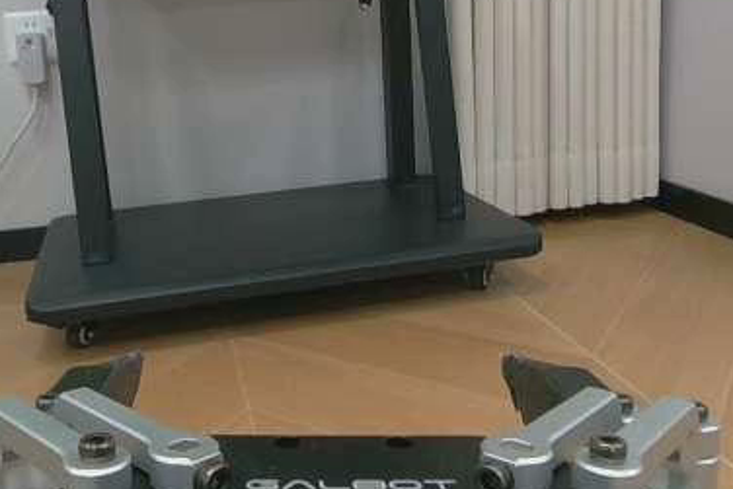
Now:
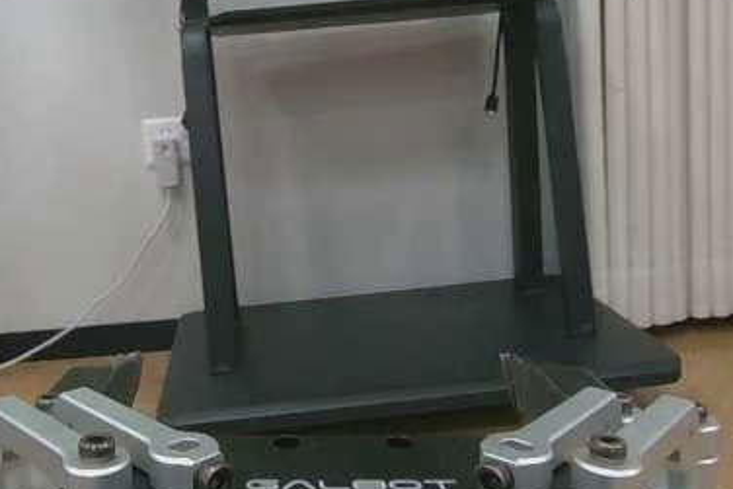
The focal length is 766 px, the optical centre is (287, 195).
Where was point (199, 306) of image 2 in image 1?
[70, 210]
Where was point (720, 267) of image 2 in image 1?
[576, 160]
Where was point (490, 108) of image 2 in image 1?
[364, 1]
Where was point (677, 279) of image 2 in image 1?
[538, 171]
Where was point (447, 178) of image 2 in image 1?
[322, 78]
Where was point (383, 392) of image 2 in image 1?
[260, 272]
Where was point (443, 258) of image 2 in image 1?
[319, 159]
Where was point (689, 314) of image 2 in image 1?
[548, 205]
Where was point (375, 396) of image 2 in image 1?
[252, 275]
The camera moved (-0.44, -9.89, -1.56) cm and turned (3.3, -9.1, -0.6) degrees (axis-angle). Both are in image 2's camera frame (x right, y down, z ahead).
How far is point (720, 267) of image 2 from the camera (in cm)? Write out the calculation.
In image 1: (576, 160)
Lens distortion: small
With the camera's turn undone = (576, 160) rotated by (-3.3, 9.1, 0.6) degrees = (725, 207)
Disparity in y = 207 - 267 = -60 px
Pixels from centre = 207 - 195 = 12 px
Depth = (focal length × move down - pixels from centre × move ahead) / disparity = (766 × (-9.89) - 12 × (-1.56)) / (-60) = (-7575.74 - (-18.72)) / (-60) = -7557.02 / (-60) = 126.0 cm
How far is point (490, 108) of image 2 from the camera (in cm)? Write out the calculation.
In image 1: (364, 1)
Lens distortion: small
With the camera's turn undone = (364, 1) rotated by (-3.3, 9.1, 0.6) degrees = (490, 44)
Disparity in y = 44 - 108 = -64 px
Pixels from centre = 44 - 195 = -151 px
Depth = (focal length × move down - pixels from centre × move ahead) / disparity = (766 × (-9.89) - (-151) × (-1.56)) / (-64) = (-7575.74 - 235.56) / (-64) = -7811.3 / (-64) = 122.1 cm
